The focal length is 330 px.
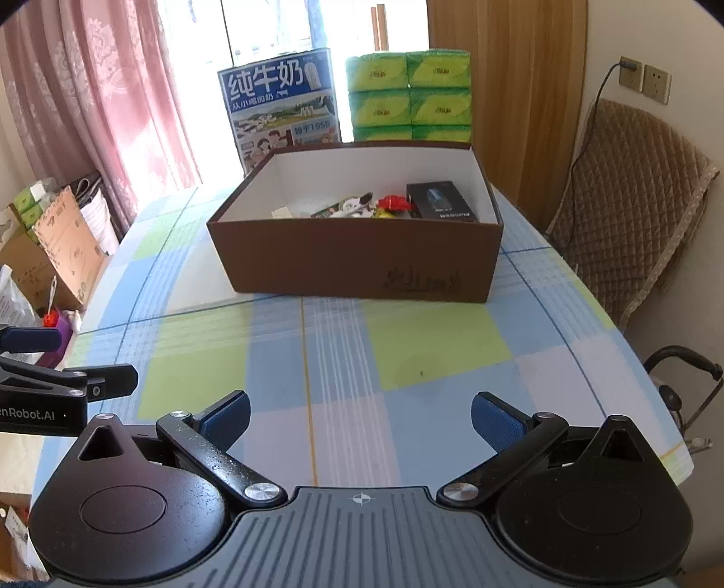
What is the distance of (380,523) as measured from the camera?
1.93 inches

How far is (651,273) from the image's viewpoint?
58.0cm

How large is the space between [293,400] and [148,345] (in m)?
0.246

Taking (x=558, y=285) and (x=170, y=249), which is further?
(x=170, y=249)

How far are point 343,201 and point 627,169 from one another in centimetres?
72.3

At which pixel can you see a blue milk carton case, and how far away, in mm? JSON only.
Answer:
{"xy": [280, 108], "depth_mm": 569}

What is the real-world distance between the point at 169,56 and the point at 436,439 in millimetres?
1683

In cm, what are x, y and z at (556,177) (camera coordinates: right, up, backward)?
(64.1, 44.3, -91.2)

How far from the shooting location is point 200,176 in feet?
4.780

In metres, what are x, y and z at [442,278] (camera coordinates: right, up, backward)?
(0.095, 0.040, -0.386)

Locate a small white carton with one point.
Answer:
[283, 213]

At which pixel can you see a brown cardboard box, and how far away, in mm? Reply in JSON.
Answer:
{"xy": [362, 258], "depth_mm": 381}

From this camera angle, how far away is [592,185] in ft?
2.419

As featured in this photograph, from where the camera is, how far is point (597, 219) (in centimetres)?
75.0

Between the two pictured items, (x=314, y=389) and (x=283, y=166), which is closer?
(x=314, y=389)

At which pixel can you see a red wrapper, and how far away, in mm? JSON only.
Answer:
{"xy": [396, 201], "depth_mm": 524}

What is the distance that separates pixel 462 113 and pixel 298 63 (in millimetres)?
355

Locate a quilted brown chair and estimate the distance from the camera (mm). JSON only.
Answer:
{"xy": [633, 199], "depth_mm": 602}

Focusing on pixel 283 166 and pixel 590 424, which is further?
pixel 283 166

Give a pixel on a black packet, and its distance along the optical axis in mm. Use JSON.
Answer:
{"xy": [440, 201], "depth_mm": 486}

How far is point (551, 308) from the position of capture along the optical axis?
388 mm

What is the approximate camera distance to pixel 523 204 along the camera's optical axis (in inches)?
38.26

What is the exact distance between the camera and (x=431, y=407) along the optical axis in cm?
32.0
